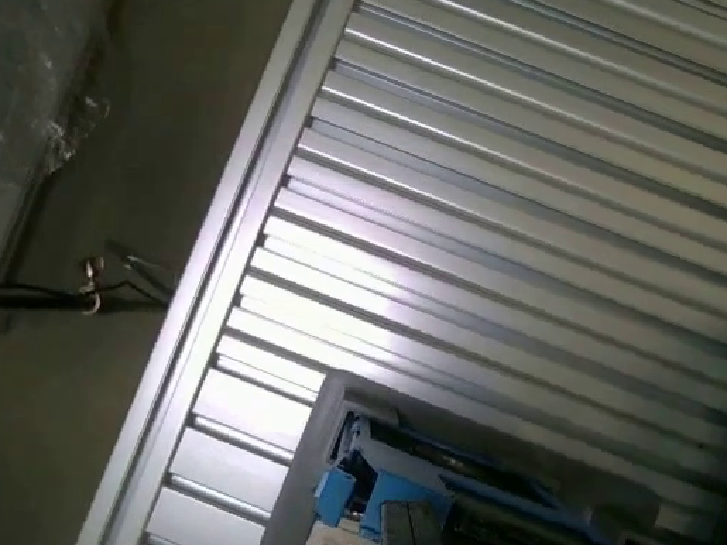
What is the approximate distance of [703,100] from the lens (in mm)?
350

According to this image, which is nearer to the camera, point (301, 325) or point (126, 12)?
point (301, 325)

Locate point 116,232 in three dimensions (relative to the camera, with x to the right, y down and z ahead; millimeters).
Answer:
(-522, -84, 1176)

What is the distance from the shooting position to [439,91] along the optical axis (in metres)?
0.355

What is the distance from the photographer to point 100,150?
119.4 cm

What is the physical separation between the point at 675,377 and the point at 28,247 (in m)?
1.247

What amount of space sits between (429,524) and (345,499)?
0.156ft

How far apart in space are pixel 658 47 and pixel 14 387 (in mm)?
1310

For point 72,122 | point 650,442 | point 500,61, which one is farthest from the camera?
point 72,122

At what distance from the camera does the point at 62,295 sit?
45.6cm

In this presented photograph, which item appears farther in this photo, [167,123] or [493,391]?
[167,123]

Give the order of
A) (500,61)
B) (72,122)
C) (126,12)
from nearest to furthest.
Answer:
1. (500,61)
2. (72,122)
3. (126,12)

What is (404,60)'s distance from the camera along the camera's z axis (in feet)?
1.177

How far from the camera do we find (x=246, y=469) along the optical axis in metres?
0.334

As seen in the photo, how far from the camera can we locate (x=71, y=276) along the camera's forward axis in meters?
1.175

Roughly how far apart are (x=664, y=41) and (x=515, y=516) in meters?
0.312

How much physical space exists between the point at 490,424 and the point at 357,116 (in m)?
0.208

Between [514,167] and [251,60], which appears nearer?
[514,167]

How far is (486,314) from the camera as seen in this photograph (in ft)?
1.113

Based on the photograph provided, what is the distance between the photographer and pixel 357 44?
0.360 meters

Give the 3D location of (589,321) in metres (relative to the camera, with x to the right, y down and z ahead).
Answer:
(0.138, 0.030, 0.337)

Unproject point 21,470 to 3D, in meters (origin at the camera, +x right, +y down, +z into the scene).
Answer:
(-0.733, 0.426, 1.158)

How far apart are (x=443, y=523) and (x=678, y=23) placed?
0.344m
